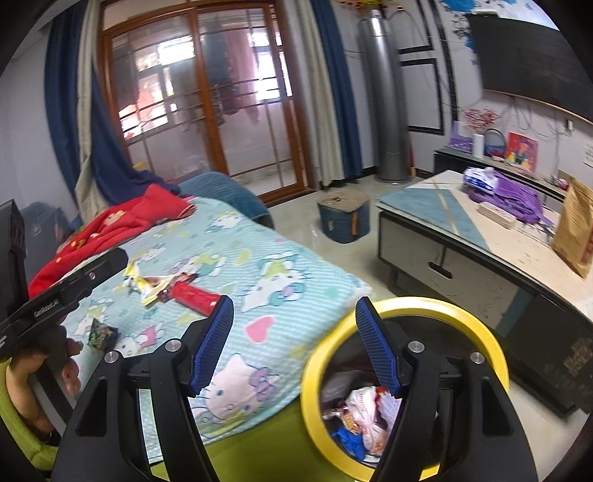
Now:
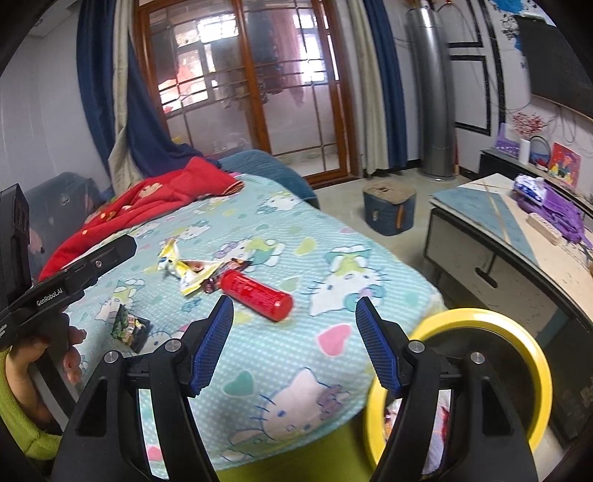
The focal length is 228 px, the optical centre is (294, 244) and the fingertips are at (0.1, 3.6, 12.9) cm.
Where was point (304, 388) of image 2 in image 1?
[236, 370]
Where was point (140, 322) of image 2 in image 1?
[110, 329]
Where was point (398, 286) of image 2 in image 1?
[320, 282]
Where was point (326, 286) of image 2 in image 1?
[256, 288]
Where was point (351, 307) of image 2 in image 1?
[275, 302]
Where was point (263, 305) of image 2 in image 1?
[202, 305]
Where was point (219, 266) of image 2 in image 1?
[172, 280]
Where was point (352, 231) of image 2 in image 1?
[285, 240]
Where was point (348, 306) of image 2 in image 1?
[273, 302]
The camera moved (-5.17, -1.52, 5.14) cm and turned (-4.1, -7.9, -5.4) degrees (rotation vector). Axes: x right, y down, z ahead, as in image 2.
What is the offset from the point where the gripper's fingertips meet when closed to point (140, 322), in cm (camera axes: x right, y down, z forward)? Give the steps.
In image 1: (110, 329)
Lens distortion: too large to triangulate
Depth: about 22.9 cm
Right of the camera: about -19.7 cm
Down from the camera: about 9.9 cm
Offset = (right, down, depth) - fingertips = (-19.7, 9.9, 22.9) - (0.1, 3.6, 12.9) = (-19.8, 6.3, 10.0) cm
If I closed now, would that point be between the fingertips? no
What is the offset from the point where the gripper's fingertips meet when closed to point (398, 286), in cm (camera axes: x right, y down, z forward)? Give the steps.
In image 1: (320, 282)
Lens distortion: too large to triangulate
Depth: about 24.7 cm
Right of the camera: about 12.4 cm
Down from the camera: about 5.1 cm
Offset = (right, down, depth) - fingertips = (12.4, 5.1, 24.7) - (0.1, 3.6, 12.9) = (12.3, 1.5, 11.8) cm
If I closed now, would that point be between the fingertips? no
